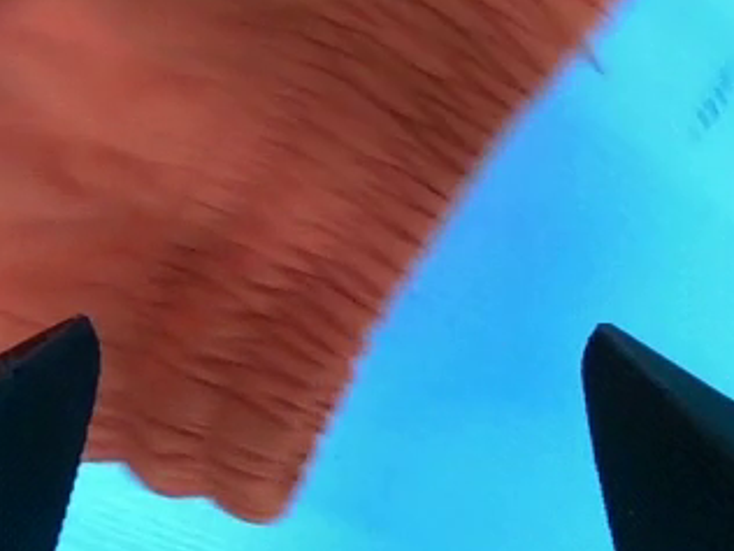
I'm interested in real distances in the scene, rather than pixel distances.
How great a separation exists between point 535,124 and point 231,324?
0.297 ft

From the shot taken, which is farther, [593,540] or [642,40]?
[593,540]

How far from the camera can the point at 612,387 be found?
5.10 inches

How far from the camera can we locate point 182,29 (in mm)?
189

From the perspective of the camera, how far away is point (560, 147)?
23.0 centimetres

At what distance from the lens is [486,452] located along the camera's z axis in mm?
270

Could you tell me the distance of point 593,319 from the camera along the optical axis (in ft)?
0.84

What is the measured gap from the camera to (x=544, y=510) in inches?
11.29

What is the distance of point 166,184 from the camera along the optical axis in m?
0.20

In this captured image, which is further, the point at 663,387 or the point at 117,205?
the point at 117,205

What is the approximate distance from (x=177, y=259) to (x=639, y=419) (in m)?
0.12

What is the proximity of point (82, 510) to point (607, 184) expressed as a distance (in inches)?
6.53

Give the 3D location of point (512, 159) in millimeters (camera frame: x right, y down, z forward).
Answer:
(37, -29, 228)

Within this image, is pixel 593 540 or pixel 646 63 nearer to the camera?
pixel 646 63

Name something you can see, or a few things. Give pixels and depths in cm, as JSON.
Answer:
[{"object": "gathered waistband", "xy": [191, 138], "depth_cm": 19.8}]

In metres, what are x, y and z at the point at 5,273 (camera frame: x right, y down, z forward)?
(-0.081, 0.000, 0.201)

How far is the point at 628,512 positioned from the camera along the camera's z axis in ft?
0.40

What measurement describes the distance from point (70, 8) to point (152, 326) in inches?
2.82
